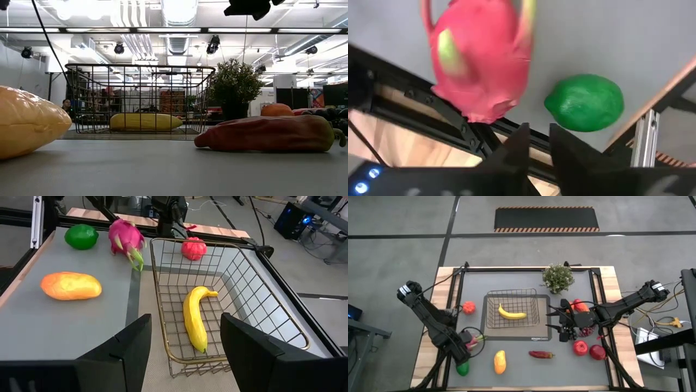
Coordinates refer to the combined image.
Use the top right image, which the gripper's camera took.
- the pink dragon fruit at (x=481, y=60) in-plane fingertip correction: Left: 4.0 cm; up: 3.9 cm.
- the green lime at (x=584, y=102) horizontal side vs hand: Right.
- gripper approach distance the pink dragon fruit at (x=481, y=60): 3.2 cm.
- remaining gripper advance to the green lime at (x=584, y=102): 6.5 cm.
